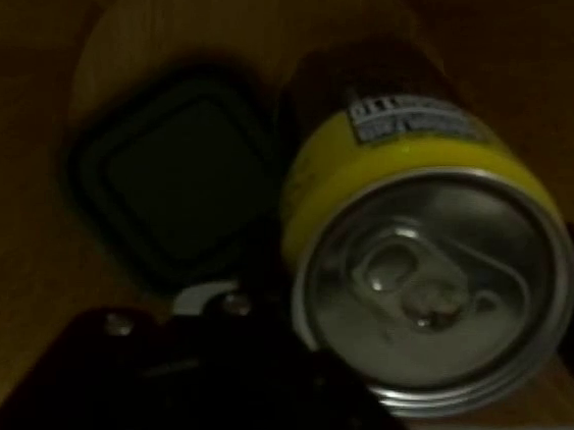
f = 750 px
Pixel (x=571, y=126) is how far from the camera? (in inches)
9.6in.
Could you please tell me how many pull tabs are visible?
One pull tab
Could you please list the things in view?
Drink can, dark rounded square object, black gripper, wooden surface
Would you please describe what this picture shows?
In a dimly lit scene, a yellow and dark drink can with a silver top lies beside a dark, rounded square object on a brown wooden surface, with part of a black gripper at the bottom edge.
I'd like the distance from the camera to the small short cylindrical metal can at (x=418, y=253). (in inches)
5.6in.
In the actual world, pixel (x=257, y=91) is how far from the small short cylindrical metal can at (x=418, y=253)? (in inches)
6.5in.
